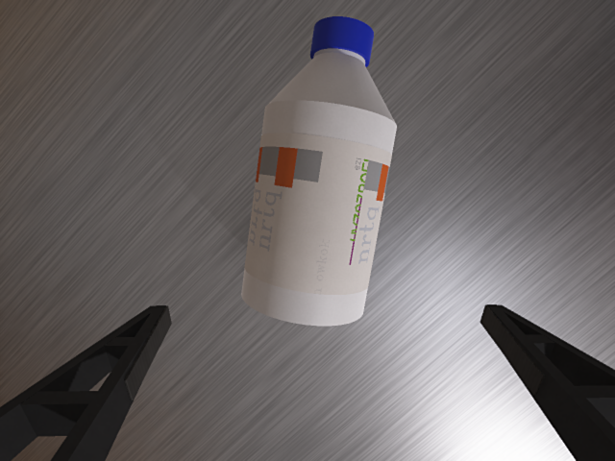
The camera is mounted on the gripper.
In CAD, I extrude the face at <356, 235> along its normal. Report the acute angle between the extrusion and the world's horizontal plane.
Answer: 54°
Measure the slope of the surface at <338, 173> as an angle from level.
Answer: 11°
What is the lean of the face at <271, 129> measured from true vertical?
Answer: 38°
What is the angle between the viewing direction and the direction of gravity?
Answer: 8°
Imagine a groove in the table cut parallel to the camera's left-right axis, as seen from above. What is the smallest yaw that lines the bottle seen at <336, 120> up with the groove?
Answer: 81°
